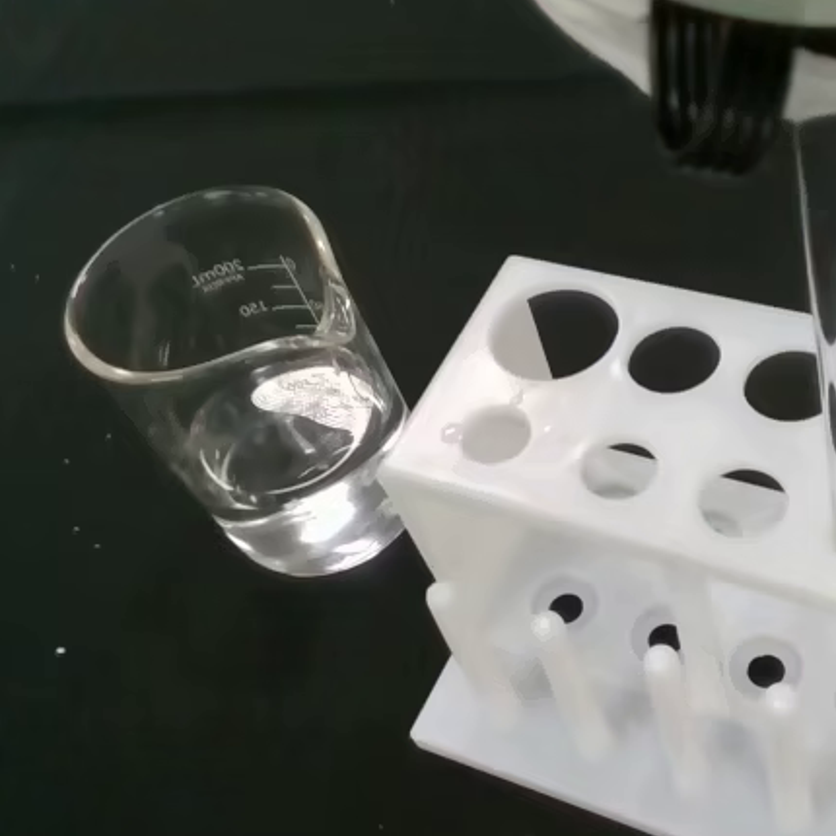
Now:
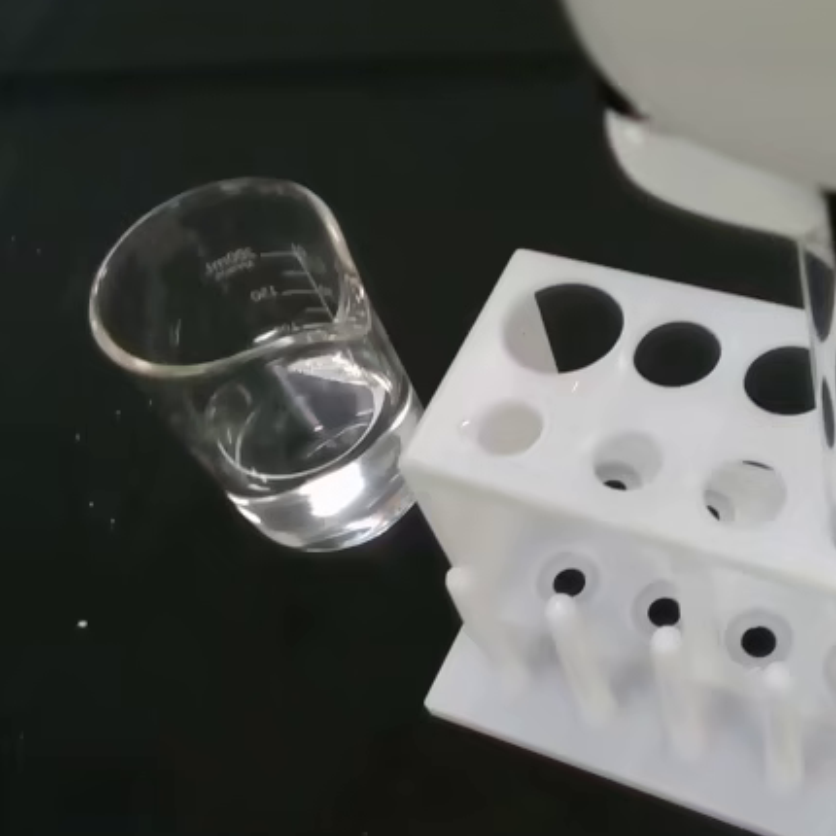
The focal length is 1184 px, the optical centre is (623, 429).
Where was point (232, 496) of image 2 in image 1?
[219, 520]
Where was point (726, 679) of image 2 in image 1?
[729, 709]
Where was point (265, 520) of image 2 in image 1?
[253, 545]
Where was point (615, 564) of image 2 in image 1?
[612, 588]
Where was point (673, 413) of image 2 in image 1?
[670, 419]
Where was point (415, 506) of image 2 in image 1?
[401, 525]
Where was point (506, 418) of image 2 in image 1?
[493, 426]
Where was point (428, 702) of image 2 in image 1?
[414, 734]
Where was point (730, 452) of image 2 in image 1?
[729, 458]
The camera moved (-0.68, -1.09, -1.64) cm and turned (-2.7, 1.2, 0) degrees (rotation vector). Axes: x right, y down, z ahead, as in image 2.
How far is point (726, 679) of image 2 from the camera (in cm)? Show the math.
Same point in image 1: (729, 709)
Lens distortion: small
Corrected for the turn = (729, 709) rotated by (2.7, -1.2, 0) degrees = (703, 650)
Disparity in y = 650 - 679 = -29 px
Pixels from centre = 650 - 429 = 221 px
Depth = (focal length × move down - pixels from centre × move ahead) / disparity = (1184 × (-1.09) - 221 × (-1.64)) / (-29) = (-1290.56 - (-362.44)) / (-29) = -928.12 / (-29) = 32.0 cm
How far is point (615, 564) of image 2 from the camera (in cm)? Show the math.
Same point in image 1: (612, 588)
Lens distortion: small
Corrected for the turn = (612, 588) rotated by (2.7, -1.2, 0) degrees = (587, 532)
Disparity in y = 532 - 564 = -32 px
Pixels from centre = 532 - 429 = 103 px
Depth = (focal length × move down - pixels from centre × move ahead) / disparity = (1184 × (-1.09) - 103 × (-1.64)) / (-32) = (-1290.56 - (-168.92)) / (-32) = -1121.64 / (-32) = 35.1 cm
